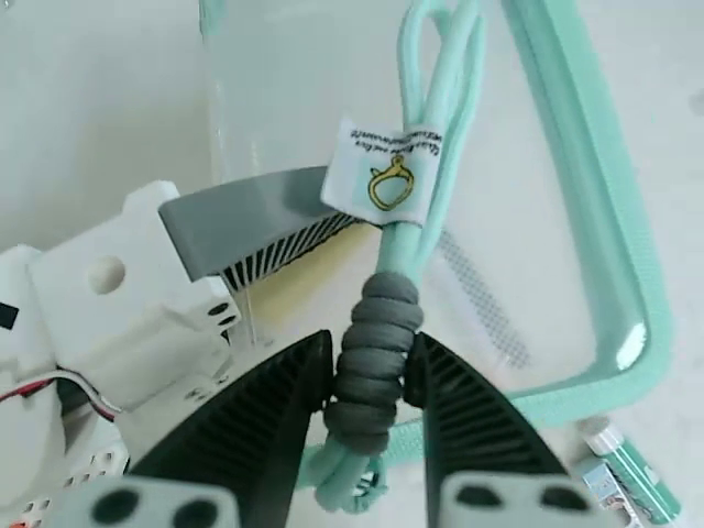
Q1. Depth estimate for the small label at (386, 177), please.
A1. 14.3 centimetres

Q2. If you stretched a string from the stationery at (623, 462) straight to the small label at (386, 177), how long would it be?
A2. 23.3 centimetres

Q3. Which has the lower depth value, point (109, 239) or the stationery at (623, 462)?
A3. point (109, 239)

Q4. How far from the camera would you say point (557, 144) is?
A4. 31.8 centimetres

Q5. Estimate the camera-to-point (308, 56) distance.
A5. 32.5 centimetres

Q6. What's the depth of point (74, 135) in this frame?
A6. 31.5 centimetres

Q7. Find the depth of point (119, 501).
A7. 7.2 centimetres

